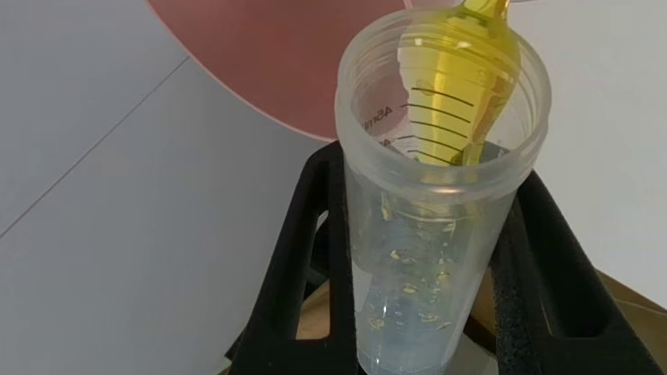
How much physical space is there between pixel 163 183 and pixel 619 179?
0.348m

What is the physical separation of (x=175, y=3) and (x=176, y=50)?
0.526 ft

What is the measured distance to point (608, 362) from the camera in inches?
2.82

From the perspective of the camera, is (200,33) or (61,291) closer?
(200,33)

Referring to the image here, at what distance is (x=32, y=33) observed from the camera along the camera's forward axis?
0.317m

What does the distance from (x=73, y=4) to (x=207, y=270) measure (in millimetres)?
341

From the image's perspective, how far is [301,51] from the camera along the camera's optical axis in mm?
285

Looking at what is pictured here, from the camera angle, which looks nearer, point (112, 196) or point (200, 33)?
point (200, 33)

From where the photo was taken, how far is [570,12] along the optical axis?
0.747 ft

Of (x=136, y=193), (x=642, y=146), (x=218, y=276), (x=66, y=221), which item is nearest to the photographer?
(x=642, y=146)

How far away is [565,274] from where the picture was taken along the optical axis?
0.090 metres

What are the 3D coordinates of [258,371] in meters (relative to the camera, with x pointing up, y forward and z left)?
(-0.024, 0.076, 0.010)

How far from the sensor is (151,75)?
1.360 ft

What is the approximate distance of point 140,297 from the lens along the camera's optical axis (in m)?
0.517

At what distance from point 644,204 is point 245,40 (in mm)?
217

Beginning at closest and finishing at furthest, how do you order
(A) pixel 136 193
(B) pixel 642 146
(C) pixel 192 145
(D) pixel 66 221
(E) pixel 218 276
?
1. (B) pixel 642 146
2. (D) pixel 66 221
3. (A) pixel 136 193
4. (C) pixel 192 145
5. (E) pixel 218 276

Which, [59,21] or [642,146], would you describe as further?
[59,21]

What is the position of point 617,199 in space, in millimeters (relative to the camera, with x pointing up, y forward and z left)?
(-6, 296, -150)

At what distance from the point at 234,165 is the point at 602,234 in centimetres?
35.0

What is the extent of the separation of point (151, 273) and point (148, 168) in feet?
0.366

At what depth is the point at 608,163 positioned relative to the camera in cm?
28.0

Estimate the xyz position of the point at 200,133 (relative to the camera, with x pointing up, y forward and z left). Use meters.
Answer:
(0.046, 0.498, 0.112)

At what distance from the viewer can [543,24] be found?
0.788ft
